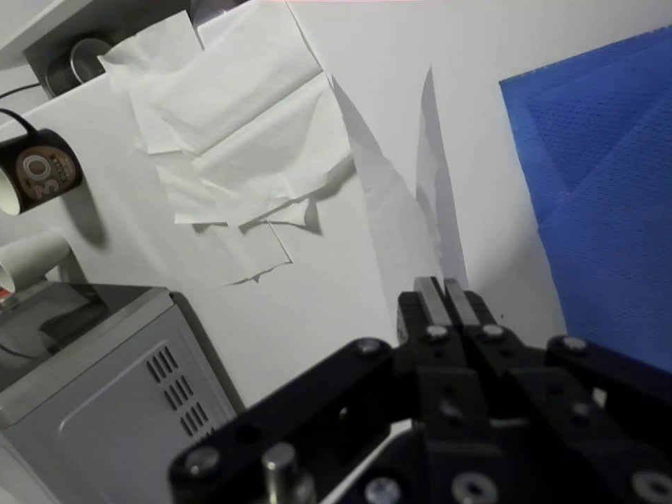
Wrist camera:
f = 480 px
Query: Looking at this photo, is the spot at pixel (395, 360) or the dark mug at (28, 167) farther from where the picture was taken? Answer in JSON.
Result: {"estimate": "dark mug at (28, 167)"}
Query: What depth would a depth sensor at the camera report for the spot at pixel (84, 28)? Measure in centimeters. Answer in JSON.
Result: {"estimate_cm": 70.6}
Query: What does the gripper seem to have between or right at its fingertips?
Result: a thin piece of white paper, or nothing clearly visible
Query: From where this photo was taken, how far away is the spot at pixel (476, 186)? Measure in centimeters. Answer in JSON.
Result: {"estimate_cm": 35.8}
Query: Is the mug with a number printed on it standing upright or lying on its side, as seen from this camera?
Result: it looks sideways in this view
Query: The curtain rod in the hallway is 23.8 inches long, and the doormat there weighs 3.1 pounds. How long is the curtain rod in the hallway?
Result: 23.8 inches
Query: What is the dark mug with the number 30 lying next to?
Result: a white cup
Query: Which object, the spot at pixel (152, 183) or the spot at pixel (659, 34), has more distance to the camera? Answer in JSON.
Result: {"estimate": "spot at pixel (152, 183)"}
